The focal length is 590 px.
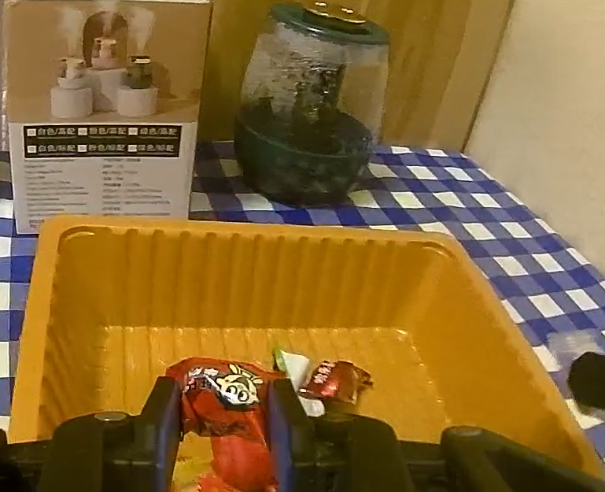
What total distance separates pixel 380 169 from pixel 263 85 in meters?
0.204

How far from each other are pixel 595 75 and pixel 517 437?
42.8 cm

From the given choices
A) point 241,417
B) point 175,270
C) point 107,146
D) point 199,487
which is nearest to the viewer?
point 241,417

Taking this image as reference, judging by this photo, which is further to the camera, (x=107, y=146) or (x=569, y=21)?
(x=569, y=21)

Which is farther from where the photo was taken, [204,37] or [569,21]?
[569,21]

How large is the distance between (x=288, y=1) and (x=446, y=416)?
0.396 m

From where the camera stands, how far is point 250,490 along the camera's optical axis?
0.820ft

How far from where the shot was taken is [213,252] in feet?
1.159

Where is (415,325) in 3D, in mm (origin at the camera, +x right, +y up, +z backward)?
(81, -56, -408)

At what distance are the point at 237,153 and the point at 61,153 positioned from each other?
0.590 feet

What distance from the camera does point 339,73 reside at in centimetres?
45.4

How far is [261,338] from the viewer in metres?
0.377

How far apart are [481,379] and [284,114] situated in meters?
0.259

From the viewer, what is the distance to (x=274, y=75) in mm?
463

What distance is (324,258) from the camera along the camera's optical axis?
377 mm

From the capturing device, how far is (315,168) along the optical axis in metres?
0.492

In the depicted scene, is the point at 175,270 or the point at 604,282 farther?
the point at 604,282

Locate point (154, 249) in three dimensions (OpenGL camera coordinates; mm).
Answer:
(-88, -2, -342)

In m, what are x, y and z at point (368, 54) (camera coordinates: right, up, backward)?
(0.056, 0.154, -0.457)

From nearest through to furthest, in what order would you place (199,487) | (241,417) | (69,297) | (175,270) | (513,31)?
(241,417)
(199,487)
(69,297)
(175,270)
(513,31)

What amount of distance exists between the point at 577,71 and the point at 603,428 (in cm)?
38.8

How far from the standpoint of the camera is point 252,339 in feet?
1.229

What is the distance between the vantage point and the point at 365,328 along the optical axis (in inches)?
16.01
